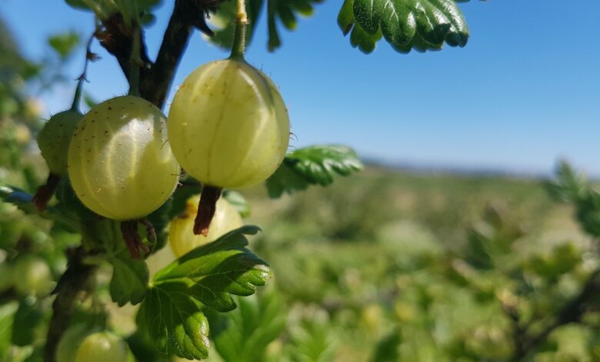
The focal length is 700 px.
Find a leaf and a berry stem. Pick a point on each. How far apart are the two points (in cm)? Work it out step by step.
Leaf: at (201, 292), depth ≈ 11.4 cm
Berry stem: at (83, 74), depth ≈ 11.8 cm
Gap in the image plane ≈ 4.1 cm
Depth gap = 11.8 - 11.4 = 0.4 cm
Straight-line distance = sqrt(gap in the image plane^2 + depth gap^2) = sqrt(4.1^2 + 0.4^2) = 4.1 cm
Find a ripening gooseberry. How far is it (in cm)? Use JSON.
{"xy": [228, 129], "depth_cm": 9.7}
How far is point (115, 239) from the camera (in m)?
0.119
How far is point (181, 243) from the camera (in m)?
0.127
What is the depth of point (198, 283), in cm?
11.4
